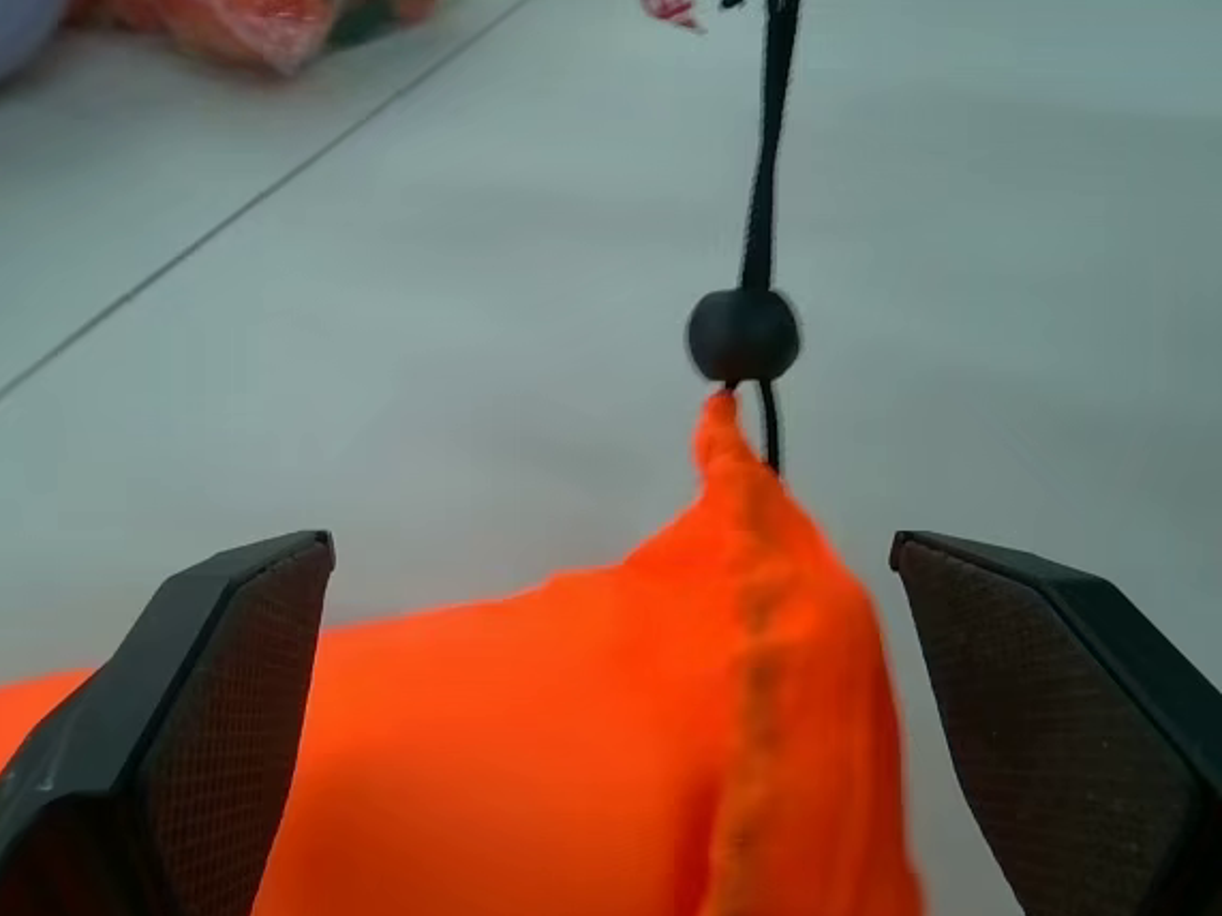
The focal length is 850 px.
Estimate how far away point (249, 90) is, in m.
0.33
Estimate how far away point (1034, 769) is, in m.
0.07
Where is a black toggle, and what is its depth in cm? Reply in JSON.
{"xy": [743, 330], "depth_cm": 12.2}
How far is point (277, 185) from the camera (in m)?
0.29
